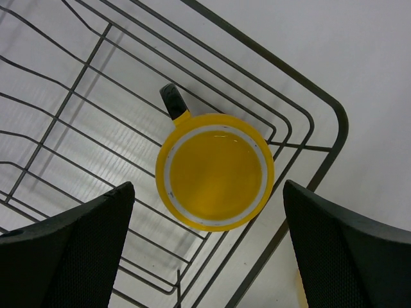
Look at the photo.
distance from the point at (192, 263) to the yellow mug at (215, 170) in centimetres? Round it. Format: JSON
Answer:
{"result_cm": 16}
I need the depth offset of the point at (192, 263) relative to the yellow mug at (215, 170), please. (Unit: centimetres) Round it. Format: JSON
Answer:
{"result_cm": 12}
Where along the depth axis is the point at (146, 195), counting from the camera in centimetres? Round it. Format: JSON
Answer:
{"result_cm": 27}
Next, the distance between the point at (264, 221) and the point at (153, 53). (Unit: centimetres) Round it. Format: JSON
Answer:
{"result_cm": 22}
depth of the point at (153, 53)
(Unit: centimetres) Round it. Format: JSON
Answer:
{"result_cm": 26}
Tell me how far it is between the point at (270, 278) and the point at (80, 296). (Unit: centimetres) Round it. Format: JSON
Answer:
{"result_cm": 25}
